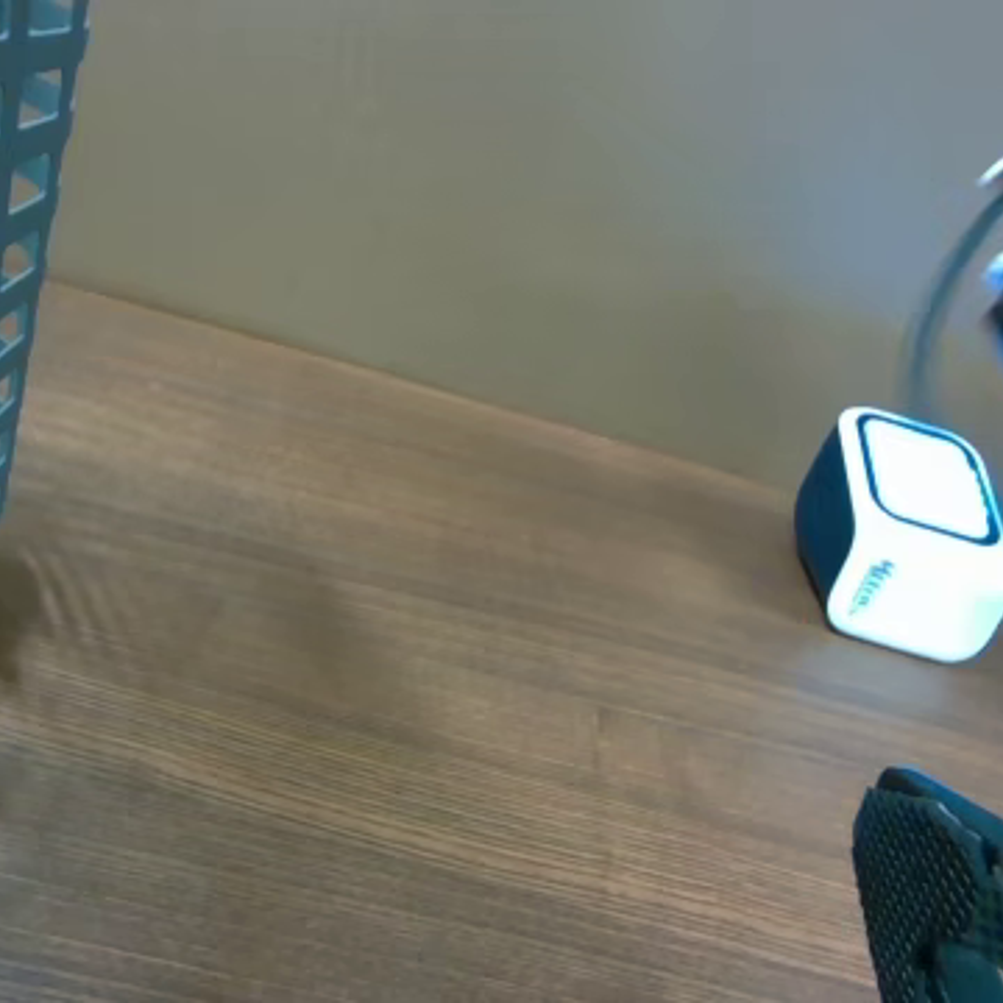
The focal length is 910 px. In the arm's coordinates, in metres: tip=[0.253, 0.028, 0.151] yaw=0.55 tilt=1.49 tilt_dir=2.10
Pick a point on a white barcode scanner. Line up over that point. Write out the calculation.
White barcode scanner: pixel (906, 555)
Where the gripper would land: below the picture
Gap right in the picture ~ 0.292 m
Gap up in the picture ~ 0.312 m
Picture right, in the arm's axes = (cos(yaw), sin(yaw)) = (cos(0.55), sin(0.55)) = (0.853, 0.523)
Picture up, in the arm's axes = (-sin(yaw), cos(yaw)) = (-0.523, 0.853)
Move = gap right * picture right + gap up * picture up = 0.292 * (0.853, 0.523) + 0.312 * (-0.523, 0.853) = (0.086, 0.419) m
New position = tip + move = (0.253, 0.028) + (0.086, 0.419) = (0.339, 0.447) m
Distance to move = sqrt(0.086**2 + 0.419**2) = 0.428 m
Lined up before moving (within 0.02 m)? 0.428 >= 0.02, so no
